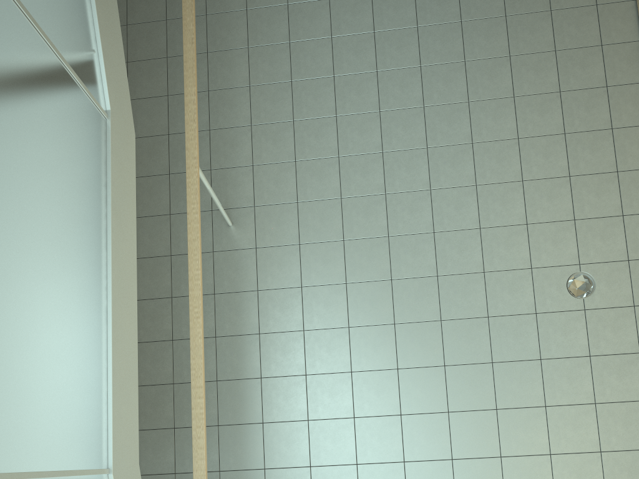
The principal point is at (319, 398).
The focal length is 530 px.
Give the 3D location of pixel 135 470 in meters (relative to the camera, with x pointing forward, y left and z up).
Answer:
(2.32, 0.80, -0.32)

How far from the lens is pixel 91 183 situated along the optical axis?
212 centimetres

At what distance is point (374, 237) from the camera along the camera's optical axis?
382cm

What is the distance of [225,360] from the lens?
12.6ft

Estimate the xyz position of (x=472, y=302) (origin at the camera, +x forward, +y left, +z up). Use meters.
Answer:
(3.70, -1.07, 0.67)

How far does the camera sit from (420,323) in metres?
3.72

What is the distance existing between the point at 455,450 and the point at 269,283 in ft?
5.82

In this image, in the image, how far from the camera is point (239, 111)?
4.04 meters

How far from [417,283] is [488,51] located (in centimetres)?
183

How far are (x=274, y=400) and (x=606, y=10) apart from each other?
3710mm

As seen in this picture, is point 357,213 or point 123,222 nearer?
point 123,222

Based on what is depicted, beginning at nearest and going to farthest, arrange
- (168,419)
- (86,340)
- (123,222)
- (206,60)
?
(86,340) → (123,222) → (168,419) → (206,60)

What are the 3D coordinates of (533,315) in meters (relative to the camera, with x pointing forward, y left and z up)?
(3.65, -1.47, 0.57)

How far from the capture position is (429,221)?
12.5 feet

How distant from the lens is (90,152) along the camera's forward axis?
6.98 feet

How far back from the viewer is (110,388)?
2152mm

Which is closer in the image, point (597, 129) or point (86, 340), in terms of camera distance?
point (86, 340)

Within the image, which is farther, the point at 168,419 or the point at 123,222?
the point at 168,419

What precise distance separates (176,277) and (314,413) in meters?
1.45

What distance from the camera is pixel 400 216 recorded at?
3821mm

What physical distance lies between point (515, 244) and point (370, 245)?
1.01m

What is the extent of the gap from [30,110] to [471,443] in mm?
2989

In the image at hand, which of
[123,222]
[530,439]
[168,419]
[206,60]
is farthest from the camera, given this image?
[206,60]
